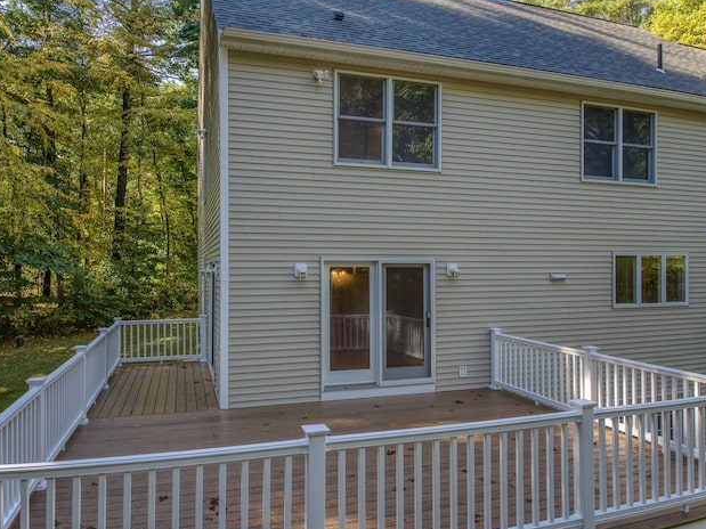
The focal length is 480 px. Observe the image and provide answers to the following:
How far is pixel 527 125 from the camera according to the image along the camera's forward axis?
749cm

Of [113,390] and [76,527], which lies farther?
[113,390]

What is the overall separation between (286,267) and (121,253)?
11221mm

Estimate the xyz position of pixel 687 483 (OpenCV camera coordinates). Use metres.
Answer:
(2.73, 1.79, 3.90)

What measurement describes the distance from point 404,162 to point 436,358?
2895 mm

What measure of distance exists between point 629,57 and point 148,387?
1045 centimetres

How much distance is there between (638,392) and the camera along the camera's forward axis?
26.8 feet

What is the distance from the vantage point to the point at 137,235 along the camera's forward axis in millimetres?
15870

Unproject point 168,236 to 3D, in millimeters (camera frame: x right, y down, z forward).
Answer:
(-6957, -1050, 17925)

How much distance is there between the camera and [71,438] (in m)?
4.93

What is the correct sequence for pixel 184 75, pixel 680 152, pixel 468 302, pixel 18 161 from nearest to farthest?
1. pixel 468 302
2. pixel 680 152
3. pixel 18 161
4. pixel 184 75

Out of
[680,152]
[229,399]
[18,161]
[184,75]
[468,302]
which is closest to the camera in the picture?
[229,399]

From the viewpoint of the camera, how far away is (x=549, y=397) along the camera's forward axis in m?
6.21

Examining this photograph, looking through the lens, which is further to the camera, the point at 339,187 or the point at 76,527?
the point at 339,187

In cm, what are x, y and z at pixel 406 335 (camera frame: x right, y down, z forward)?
(77, 103, 688)

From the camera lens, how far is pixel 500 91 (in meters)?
7.34

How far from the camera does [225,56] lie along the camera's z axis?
5.99 meters

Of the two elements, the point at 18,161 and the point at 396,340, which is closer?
the point at 396,340

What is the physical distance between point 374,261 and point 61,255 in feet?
33.3

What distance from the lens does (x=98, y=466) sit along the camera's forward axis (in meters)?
2.33

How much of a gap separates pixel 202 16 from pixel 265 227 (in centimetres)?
660

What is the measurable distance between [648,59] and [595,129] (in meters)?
2.91

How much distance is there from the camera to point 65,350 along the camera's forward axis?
36.9ft
